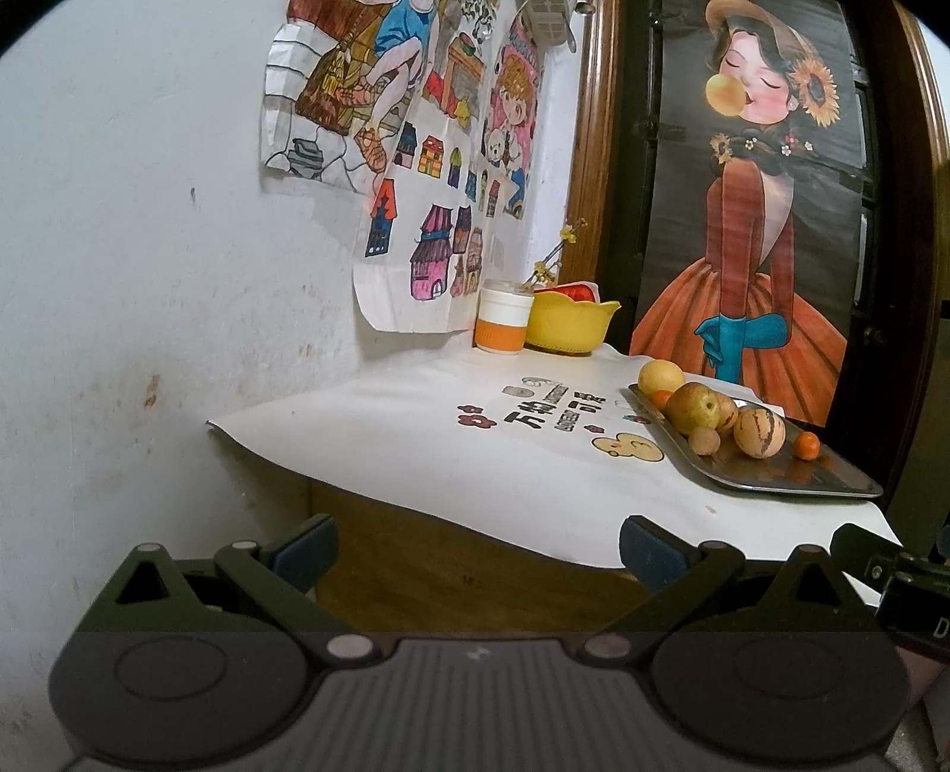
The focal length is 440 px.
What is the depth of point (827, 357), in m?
0.886
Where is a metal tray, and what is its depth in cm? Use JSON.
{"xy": [829, 475], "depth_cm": 32.1}
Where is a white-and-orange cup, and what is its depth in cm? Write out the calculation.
Position in the image: (503, 301)
Edge pixels: (478, 313), (527, 321)
Span in pixels = √((527 − 478)² + (321 − 313)²) = 50 px
Real span ≈ 7.7 cm
Depth = focal length × real span / span in pixels = 440 × 7.7 / 50 = 67.8 cm
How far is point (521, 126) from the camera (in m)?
0.675
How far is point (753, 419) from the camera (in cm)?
34.5
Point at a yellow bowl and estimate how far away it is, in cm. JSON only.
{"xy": [565, 325], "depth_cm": 71.6}
